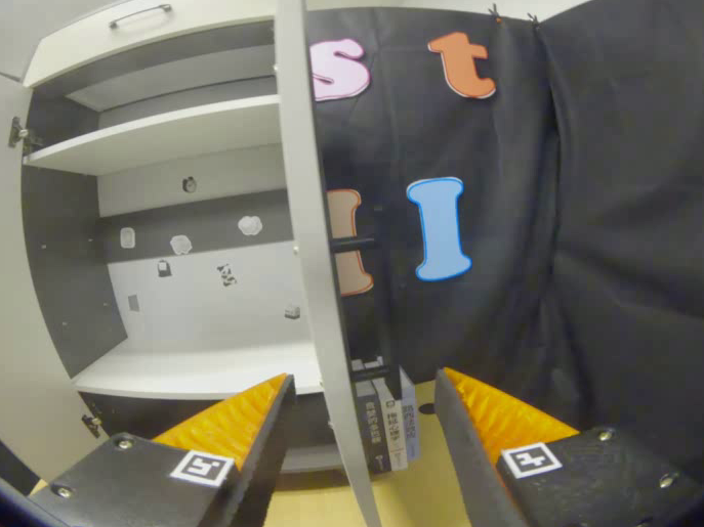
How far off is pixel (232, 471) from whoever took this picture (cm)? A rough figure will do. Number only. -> 7
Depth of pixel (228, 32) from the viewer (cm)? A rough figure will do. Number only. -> 30
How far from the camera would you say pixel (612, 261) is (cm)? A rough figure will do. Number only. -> 66
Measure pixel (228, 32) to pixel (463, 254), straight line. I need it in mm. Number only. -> 795
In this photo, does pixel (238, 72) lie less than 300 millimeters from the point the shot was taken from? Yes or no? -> No
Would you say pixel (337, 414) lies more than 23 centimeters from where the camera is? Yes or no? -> No
